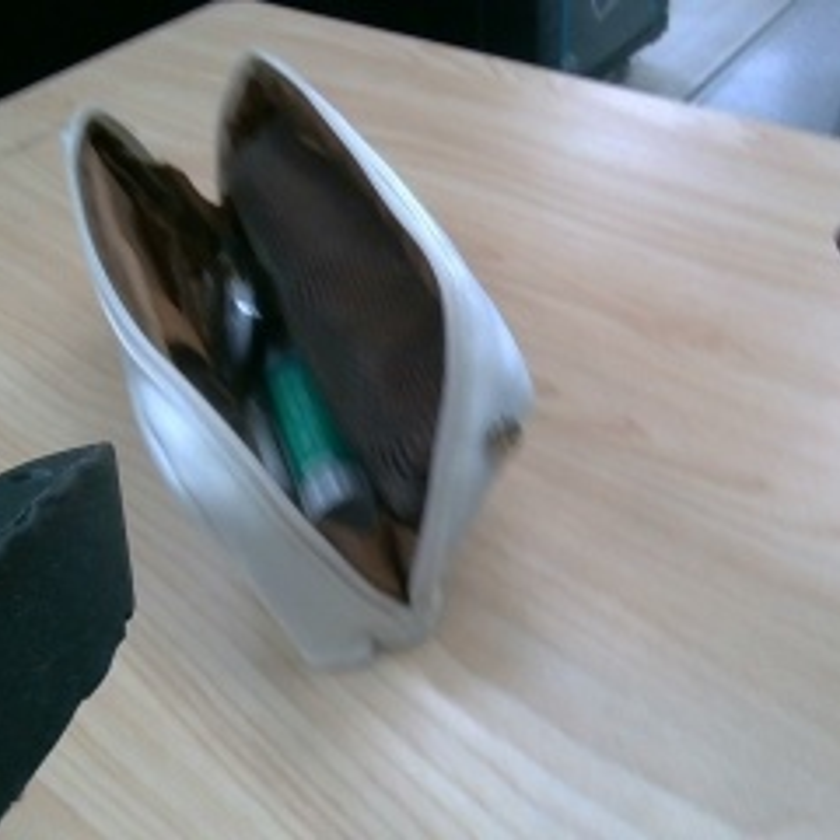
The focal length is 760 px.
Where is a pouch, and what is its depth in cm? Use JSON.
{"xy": [327, 376], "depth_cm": 24.5}
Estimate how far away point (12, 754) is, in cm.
6.5
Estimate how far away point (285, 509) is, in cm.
17.8
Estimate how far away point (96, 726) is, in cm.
22.7
